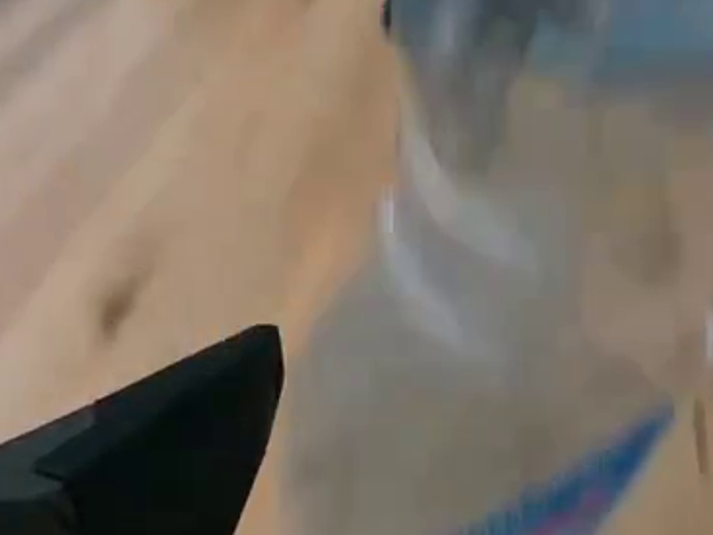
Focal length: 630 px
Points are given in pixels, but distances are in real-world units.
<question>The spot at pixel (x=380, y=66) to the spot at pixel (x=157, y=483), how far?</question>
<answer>About 35.9 cm.</answer>
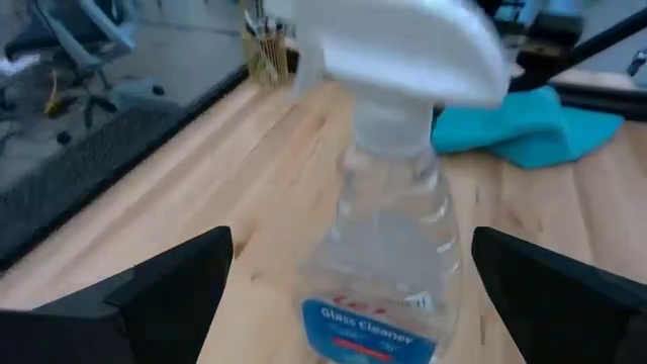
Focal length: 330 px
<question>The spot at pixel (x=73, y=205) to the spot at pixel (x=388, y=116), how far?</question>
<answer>About 45.4 cm.</answer>
